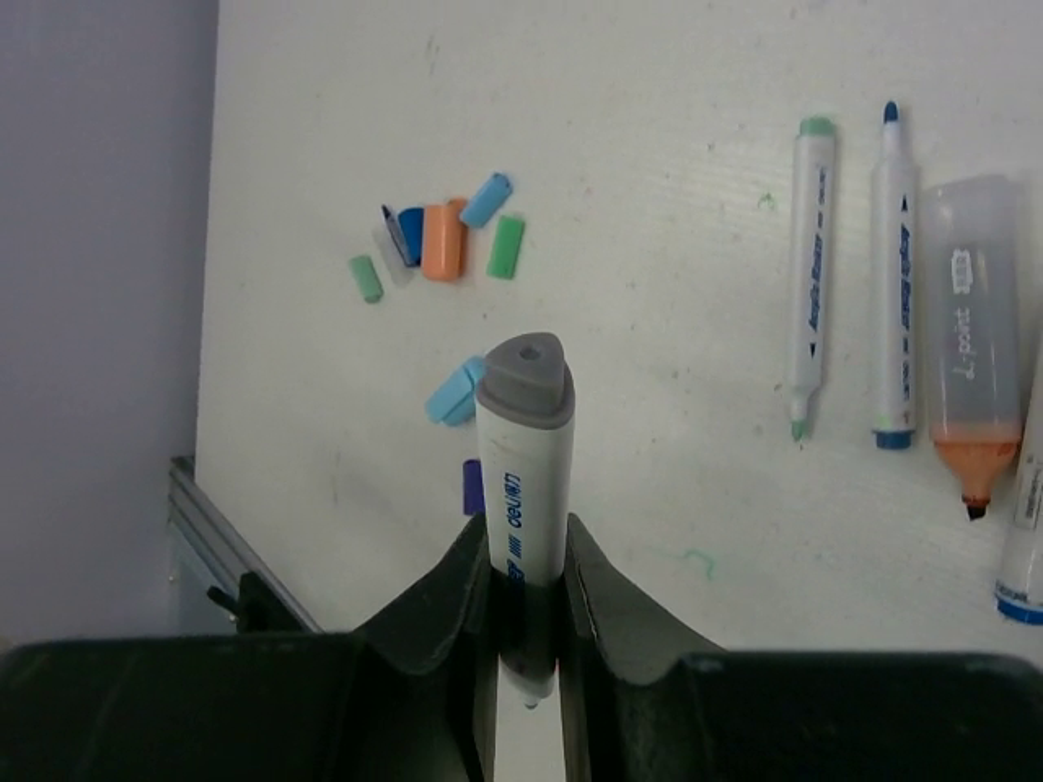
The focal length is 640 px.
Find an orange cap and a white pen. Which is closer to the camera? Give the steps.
Orange cap: pixel (444, 228), depth ≈ 33.5 cm
White pen: pixel (817, 139), depth ≈ 21.6 cm
Comparison: 21.6 < 33.5
Closer: white pen
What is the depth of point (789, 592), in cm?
24.4
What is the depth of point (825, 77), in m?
0.219
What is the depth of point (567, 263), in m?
0.302
